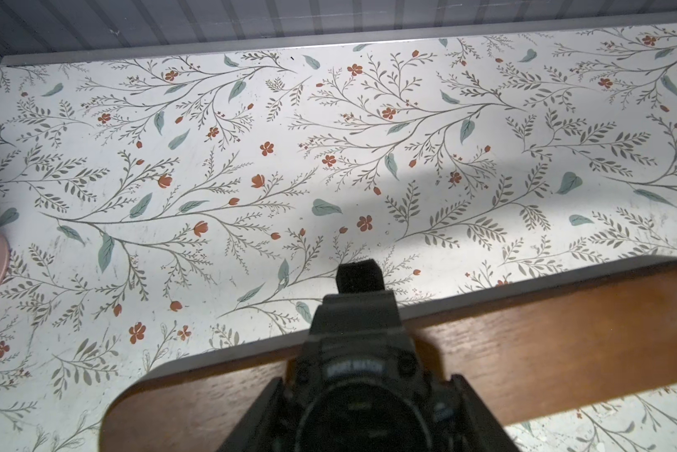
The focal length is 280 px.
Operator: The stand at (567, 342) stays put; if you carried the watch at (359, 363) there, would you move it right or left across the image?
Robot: right
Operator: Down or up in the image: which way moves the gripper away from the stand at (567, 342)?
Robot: down
